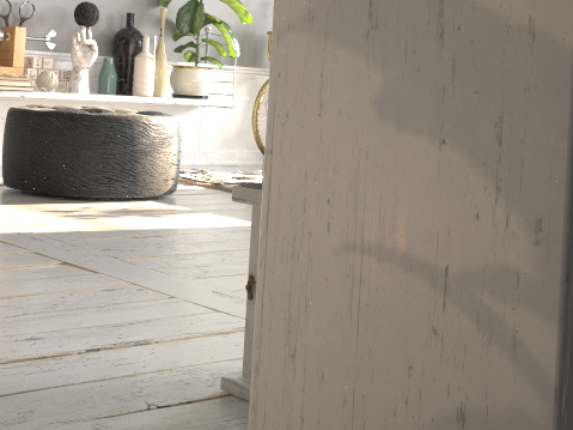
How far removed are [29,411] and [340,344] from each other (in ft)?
1.86

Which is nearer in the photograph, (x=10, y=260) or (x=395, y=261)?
(x=395, y=261)

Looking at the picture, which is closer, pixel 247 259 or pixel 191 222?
pixel 247 259

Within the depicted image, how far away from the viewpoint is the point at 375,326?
3.80ft

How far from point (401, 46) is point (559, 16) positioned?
0.64 feet

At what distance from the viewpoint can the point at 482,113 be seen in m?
1.04

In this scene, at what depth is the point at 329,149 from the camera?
47.2 inches

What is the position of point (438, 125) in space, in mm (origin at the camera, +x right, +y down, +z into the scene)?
(155, -91, 1081)

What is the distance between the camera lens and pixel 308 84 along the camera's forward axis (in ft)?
4.00

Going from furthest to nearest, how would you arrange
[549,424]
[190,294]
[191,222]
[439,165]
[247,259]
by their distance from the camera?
1. [191,222]
2. [247,259]
3. [190,294]
4. [439,165]
5. [549,424]

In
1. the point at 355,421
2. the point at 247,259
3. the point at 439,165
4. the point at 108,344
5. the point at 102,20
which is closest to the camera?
the point at 439,165

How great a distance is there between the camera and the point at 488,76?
103 centimetres

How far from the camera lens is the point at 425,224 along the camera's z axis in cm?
110

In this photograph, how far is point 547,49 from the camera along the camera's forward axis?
98cm

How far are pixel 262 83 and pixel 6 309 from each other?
4494 millimetres

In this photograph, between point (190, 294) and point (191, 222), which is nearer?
point (190, 294)

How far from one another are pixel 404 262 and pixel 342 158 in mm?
141

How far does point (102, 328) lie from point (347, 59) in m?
1.06

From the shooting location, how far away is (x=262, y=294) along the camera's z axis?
4.24ft

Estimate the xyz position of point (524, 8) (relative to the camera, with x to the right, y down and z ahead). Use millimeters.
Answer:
(227, -195, 996)

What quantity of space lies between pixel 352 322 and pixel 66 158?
303 centimetres

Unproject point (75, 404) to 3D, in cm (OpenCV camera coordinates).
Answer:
(-31, 27, 159)

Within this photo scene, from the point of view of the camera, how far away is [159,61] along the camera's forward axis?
5.71 meters
